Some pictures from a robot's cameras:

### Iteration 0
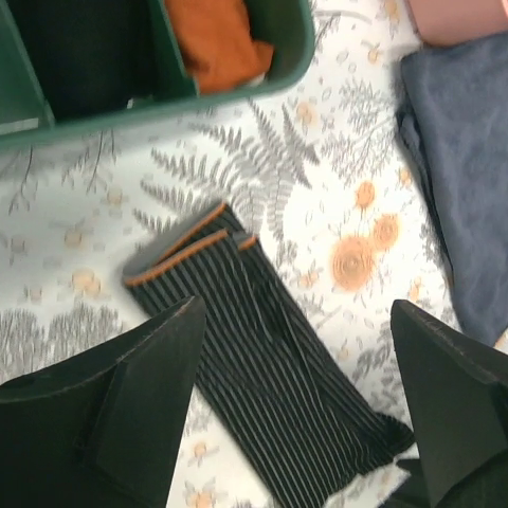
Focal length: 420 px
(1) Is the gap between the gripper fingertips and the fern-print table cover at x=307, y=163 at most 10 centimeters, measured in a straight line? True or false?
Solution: false
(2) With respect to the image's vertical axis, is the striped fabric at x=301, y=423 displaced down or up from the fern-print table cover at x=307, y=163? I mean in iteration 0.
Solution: down

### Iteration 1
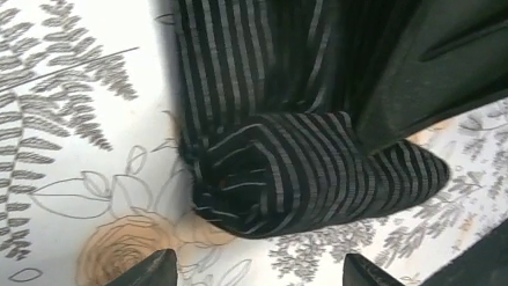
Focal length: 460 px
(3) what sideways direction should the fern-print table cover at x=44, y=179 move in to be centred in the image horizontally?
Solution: right
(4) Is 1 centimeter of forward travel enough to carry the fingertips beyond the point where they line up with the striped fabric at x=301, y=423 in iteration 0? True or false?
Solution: false
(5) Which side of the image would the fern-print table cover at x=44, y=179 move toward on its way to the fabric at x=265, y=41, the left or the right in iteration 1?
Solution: right
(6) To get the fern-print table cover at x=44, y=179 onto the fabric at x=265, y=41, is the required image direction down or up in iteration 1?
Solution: up
